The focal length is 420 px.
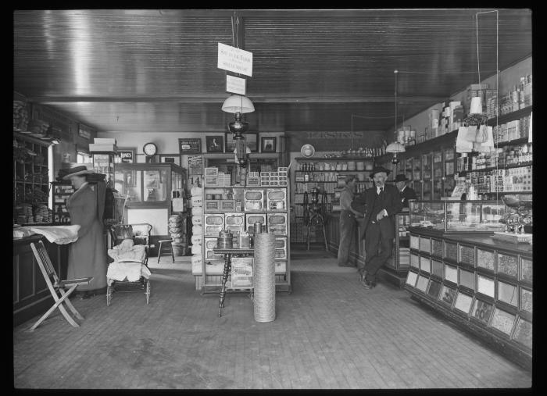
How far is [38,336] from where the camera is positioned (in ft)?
14.5

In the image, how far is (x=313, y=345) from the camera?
405 centimetres

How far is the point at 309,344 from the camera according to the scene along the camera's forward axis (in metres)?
4.09

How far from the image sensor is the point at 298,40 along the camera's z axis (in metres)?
5.89

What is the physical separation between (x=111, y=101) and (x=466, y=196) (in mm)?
7437

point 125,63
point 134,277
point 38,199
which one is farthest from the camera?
point 38,199

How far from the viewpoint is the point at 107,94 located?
8.84m

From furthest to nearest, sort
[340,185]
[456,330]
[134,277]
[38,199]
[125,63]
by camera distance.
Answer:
[340,185], [38,199], [125,63], [134,277], [456,330]

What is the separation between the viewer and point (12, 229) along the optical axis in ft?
10.2

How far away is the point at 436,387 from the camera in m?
3.13

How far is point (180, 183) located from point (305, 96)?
5186 mm

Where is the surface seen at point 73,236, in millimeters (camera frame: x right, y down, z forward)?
(-2679, 512, 5617)

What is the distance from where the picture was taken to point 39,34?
567 centimetres

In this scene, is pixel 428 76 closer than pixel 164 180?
Yes

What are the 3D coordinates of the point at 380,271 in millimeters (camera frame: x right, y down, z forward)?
(1914, 1318, 7543)

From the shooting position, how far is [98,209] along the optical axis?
20.9 ft

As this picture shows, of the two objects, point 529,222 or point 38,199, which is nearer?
point 529,222

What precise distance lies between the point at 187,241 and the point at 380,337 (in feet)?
26.5

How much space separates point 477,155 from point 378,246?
2.92m

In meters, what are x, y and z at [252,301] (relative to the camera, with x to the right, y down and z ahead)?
(-0.29, 1.44, 5.85)

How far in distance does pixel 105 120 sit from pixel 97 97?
2.77 m

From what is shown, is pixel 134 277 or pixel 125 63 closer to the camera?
pixel 134 277

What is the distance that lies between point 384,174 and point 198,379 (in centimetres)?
467
